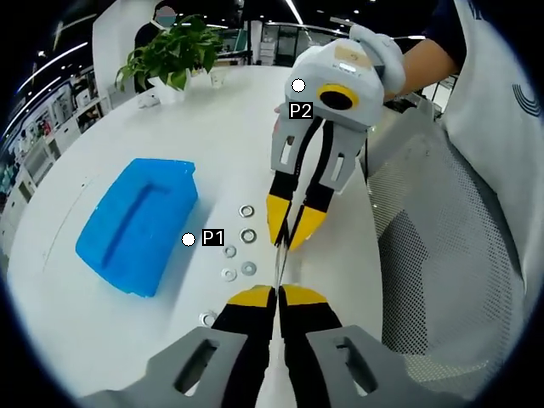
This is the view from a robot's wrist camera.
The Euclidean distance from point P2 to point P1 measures 19.5 cm.
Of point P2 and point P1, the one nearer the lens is point P2.
